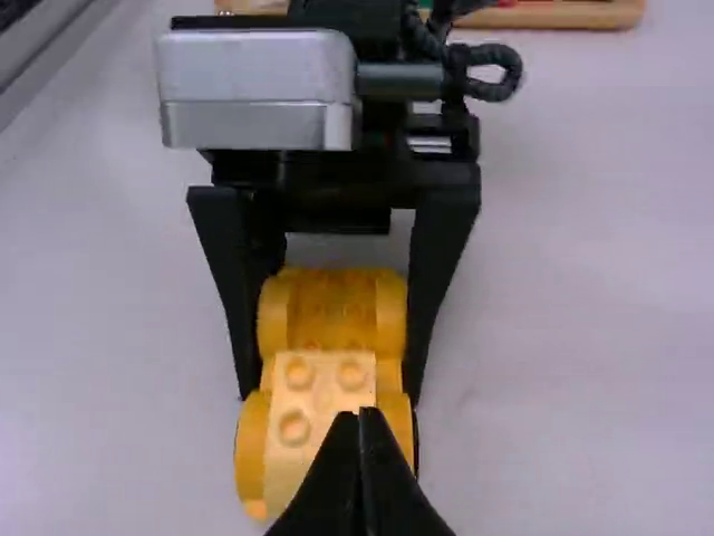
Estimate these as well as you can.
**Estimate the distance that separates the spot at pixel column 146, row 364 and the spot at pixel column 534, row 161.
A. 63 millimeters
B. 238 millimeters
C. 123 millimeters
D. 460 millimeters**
B

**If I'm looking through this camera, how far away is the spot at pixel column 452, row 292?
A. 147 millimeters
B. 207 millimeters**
B

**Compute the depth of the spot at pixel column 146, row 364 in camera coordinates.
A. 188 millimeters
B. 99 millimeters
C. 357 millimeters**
A

